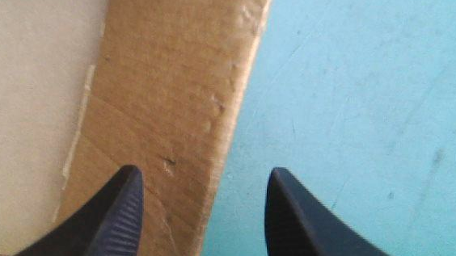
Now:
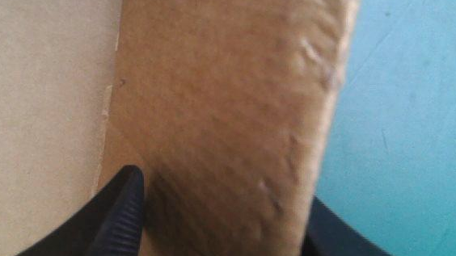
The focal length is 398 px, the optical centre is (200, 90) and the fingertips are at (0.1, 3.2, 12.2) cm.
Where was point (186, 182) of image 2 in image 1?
[159, 114]
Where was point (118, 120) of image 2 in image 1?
[101, 90]
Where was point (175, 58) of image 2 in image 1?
[156, 32]
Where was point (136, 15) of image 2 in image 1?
[122, 7]
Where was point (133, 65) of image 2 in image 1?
[118, 44]
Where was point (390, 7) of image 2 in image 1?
[300, 28]
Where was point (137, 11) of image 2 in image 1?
[123, 3]
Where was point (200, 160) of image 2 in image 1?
[171, 96]
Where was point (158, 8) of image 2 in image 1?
out of view
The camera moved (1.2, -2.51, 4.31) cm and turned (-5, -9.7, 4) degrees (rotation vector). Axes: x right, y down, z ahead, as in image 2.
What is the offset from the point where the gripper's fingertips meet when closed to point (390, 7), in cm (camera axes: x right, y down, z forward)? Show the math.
Same point in image 1: (300, 28)
Lens distortion: small
Corrected for the turn = (300, 28) rotated by (5, 9.7, -4) degrees = (372, -23)
Parallax in y = -23 − 7 = -30 px
Pixels from centre = -23 − 90 = -113 px
Depth = (focal length × move down − pixels from centre × move ahead) / parallax = (398 × (-2.51) − (-113) × 4.31) / (-30) = (-998.98 − (-487.03)) / (-30) = -511.95 / (-30) = 17.1 cm
Right of the camera = (x − centre x) × depth / focal length = (390 − 200) × 17.1 / 398 = 8.2 cm
Down from the camera = (y − centre y) × depth / focal length = (7 − 90) × 17.1 / 398 = -3.6 cm
Offset = (right, down, depth) − fingertips = (8.2, -3.6, 17.1) − (0.1, 3.2, 12.2) = (8.1, -6.8, 4.9) cm
Is that point where the fingertips would close? no
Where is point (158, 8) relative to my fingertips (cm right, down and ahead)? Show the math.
Same point in image 1: out of view, so can't triangulate
Depth by eye ≈ 13.1 cm
Right of the camera = (x − centre x) × depth / focal length = (158 − 200) × 13.1 / 398 = -1.4 cm
Down from the camera = (y − centre y) × depth / focal length = (8 − 90) × 13.1 / 398 = -2.7 cm
Offset = (right, down, depth) − fingertips = (-1.4, -2.7, 13.1) − (0.1, 3.2, 12.2) = (-1.5, -5.9, 0.9) cm
Is that point where the fingertips would close? no
